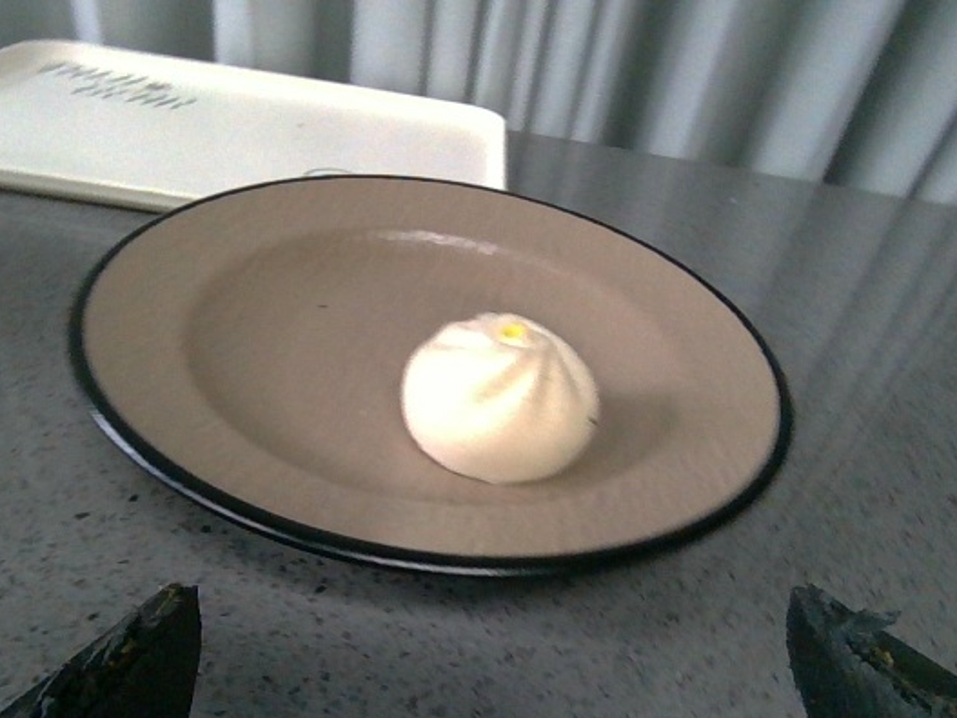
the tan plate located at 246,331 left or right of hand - left
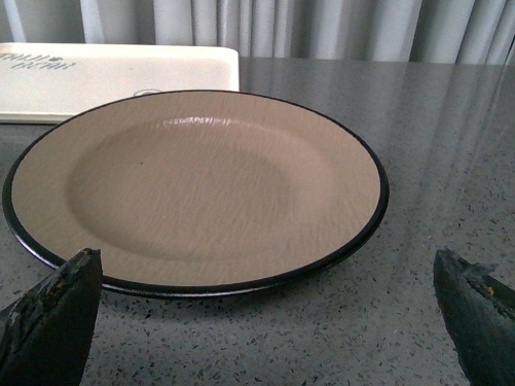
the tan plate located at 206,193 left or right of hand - left
